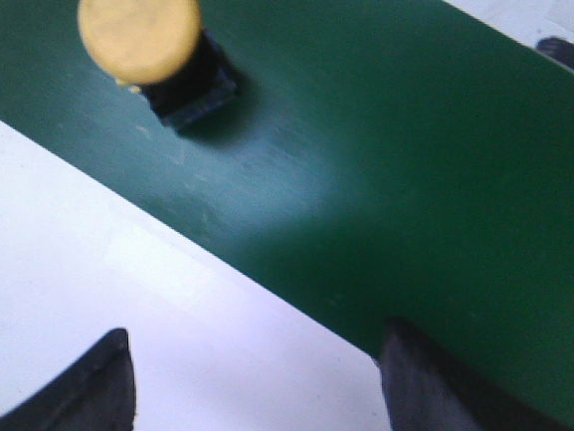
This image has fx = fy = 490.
Seen from the camera, the yellow button seen at (141, 40) lies at a depth of 14.4 cm.
The lateral move that lines the hand up with the yellow button seen at (141, 40) is 3.6 cm to the left.
In my own camera frame, to point at the yellow button seen at (141, 40) I have to go up.
